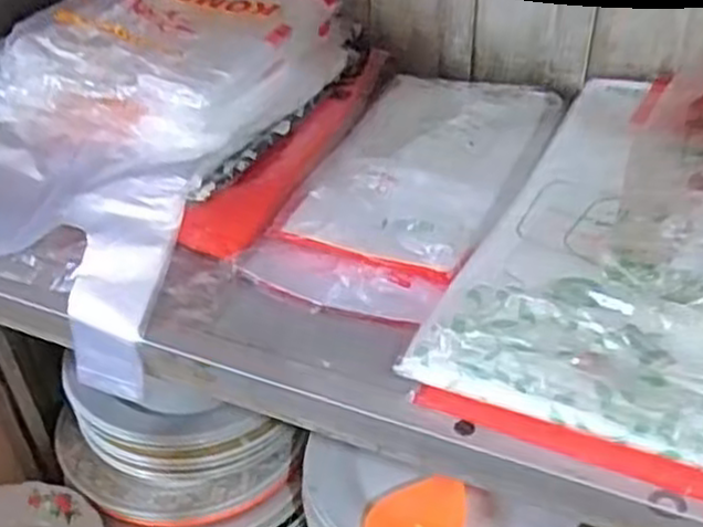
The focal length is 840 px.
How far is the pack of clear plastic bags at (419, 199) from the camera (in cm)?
49.4
